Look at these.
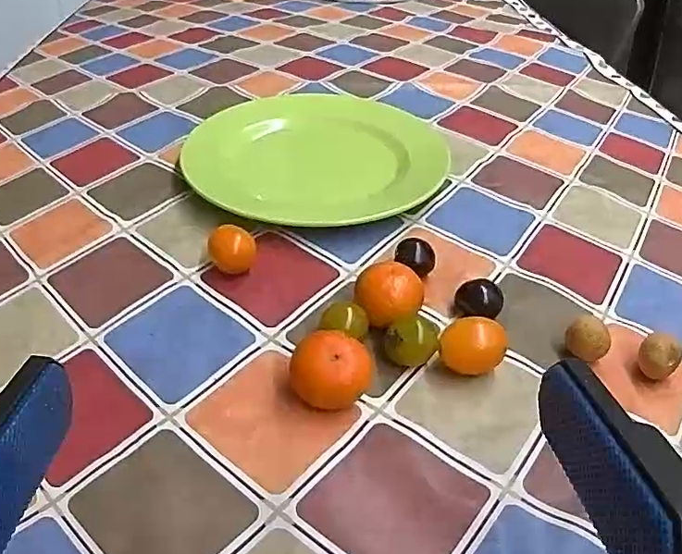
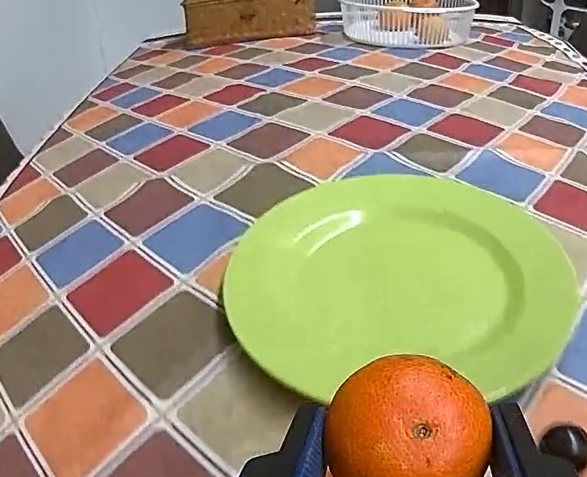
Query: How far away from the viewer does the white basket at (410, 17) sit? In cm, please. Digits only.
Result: 77.3
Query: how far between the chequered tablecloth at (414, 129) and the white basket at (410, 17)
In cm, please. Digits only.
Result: 38.1
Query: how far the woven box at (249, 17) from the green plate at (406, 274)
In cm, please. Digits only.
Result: 74.2
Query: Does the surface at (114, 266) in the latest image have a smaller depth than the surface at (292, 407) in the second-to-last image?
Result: No.
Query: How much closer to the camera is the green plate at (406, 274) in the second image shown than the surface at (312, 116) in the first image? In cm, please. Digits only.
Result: 20.6
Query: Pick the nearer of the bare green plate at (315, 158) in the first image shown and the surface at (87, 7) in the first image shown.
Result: bare green plate at (315, 158) in the first image shown
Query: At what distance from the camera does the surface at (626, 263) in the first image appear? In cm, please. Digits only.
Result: 38.7
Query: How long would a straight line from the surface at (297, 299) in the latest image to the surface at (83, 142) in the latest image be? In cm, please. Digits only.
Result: 42.8
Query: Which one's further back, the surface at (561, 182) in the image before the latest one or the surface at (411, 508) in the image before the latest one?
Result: surface at (561, 182) in the image before the latest one
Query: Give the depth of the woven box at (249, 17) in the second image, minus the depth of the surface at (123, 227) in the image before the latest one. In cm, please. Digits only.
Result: 48.7
